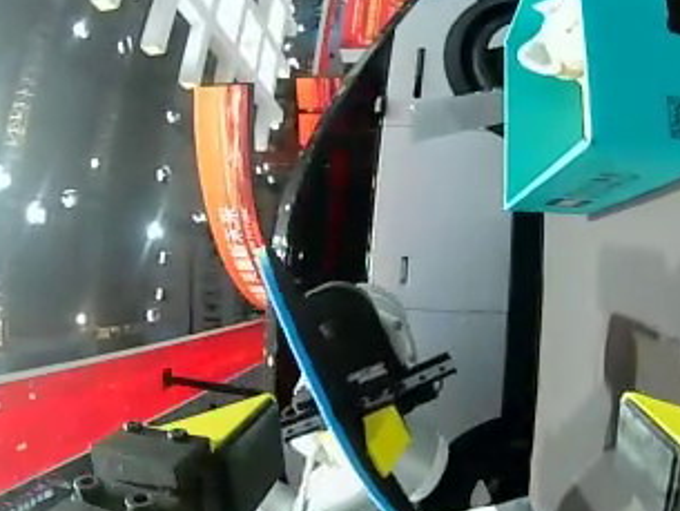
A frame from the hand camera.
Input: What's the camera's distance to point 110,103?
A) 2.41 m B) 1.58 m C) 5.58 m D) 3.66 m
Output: C)
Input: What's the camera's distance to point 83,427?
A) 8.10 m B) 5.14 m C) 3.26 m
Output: B)
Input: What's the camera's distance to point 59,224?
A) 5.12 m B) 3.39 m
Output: A)
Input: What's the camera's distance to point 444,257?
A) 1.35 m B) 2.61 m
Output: B)
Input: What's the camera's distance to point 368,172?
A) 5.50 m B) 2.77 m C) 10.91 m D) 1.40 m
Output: B)
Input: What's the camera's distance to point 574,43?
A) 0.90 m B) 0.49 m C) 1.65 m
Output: B)
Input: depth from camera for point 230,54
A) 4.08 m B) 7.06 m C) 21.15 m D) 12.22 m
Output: B)
